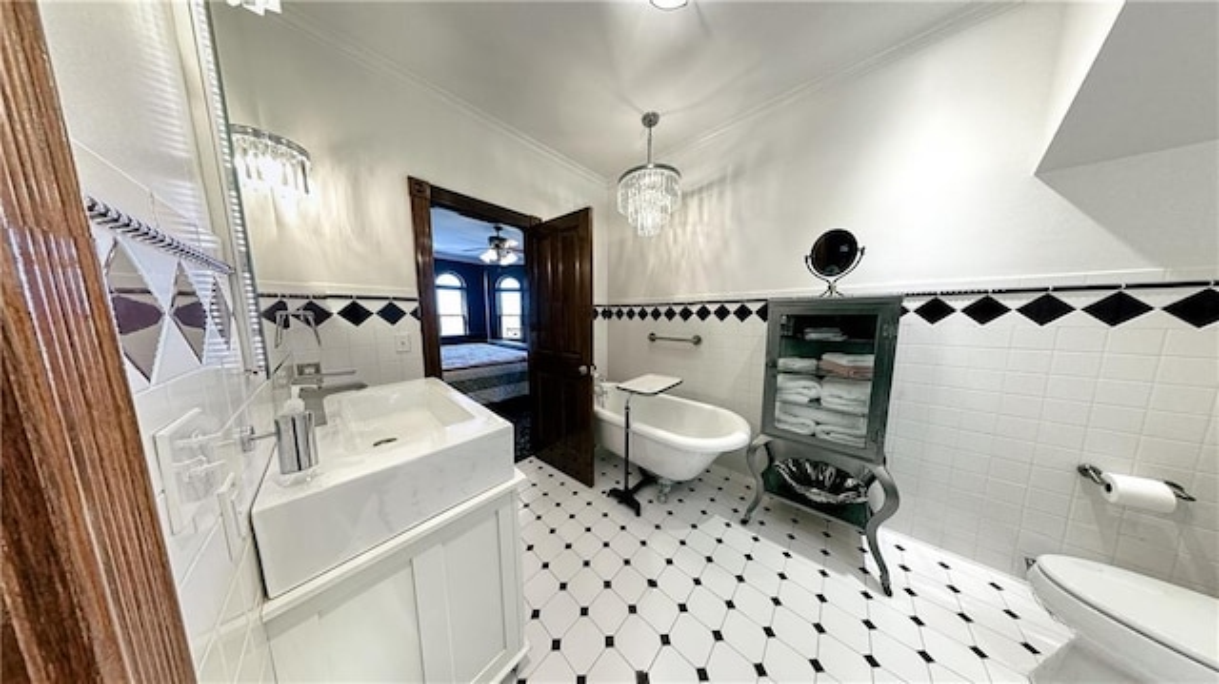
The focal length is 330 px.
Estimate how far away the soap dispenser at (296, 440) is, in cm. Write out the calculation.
Opposite edges: (292, 396), (300, 479)
True size ~ 17.5 cm
Size in pixels = sqrt((300 - 292)**2 + (479 - 396)**2) = 83 px
Distance from the camera = focal length * true size / size in pixels = 330 * 17.5 / 83 = 69.6 cm
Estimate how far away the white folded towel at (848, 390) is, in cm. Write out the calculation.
Opposite edges: (820, 389), (870, 392)
True size ~ 23.8 cm
Size in pixels = sqrt((870 - 820)**2 + (392 - 389)**2) = 50 px
Distance from the camera = focal length * true size / size in pixels = 330 * 23.8 / 50 = 157.1 cm
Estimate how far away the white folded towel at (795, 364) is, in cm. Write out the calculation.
Opposite edges: (776, 363), (818, 366)
True size ~ 21.1 cm
Size in pixels = sqrt((818 - 776)**2 + (366 - 363)**2) = 42 px
Distance from the camera = focal length * true size / size in pixels = 330 * 21.1 / 42 = 165.8 cm
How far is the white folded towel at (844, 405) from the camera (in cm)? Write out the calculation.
Opposite edges: (820, 403), (869, 409)
True size ~ 23.4 cm
Size in pixels = sqrt((869 - 820)**2 + (409 - 403)**2) = 49 px
Distance from the camera = focal length * true size / size in pixels = 330 * 23.4 / 49 = 157.6 cm
